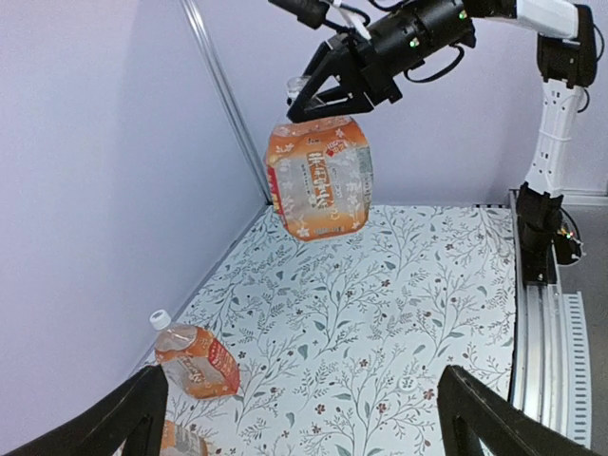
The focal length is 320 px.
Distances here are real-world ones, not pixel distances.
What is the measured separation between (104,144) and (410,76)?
0.69 meters

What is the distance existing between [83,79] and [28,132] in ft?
0.54

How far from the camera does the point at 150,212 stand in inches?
27.44

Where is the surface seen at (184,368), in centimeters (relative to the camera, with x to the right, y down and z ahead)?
(-19.2, 23.7, 47.6)

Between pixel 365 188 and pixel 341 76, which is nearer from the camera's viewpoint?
pixel 341 76

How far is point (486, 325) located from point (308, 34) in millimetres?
725

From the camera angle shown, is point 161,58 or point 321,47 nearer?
point 321,47

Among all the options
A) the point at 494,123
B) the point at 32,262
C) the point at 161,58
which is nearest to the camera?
the point at 32,262

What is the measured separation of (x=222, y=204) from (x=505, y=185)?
2.532 feet

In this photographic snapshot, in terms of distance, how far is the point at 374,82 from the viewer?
0.861 ft

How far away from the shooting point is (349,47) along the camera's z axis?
259 mm

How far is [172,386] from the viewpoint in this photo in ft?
1.84

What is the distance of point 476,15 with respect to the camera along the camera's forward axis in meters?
0.24

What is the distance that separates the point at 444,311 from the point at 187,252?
61.4cm

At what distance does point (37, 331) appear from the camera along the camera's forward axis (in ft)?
1.49

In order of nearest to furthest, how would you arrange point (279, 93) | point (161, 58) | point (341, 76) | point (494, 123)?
point (341, 76) → point (494, 123) → point (161, 58) → point (279, 93)

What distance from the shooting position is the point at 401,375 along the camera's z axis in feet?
1.49

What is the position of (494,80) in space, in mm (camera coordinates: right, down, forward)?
(423, -314, 574)

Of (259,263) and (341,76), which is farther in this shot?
(259,263)

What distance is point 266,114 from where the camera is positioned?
894 millimetres

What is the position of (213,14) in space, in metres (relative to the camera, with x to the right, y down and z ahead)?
(-0.240, -0.574, 0.740)

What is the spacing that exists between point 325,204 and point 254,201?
0.67m

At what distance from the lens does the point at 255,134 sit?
3.133 feet
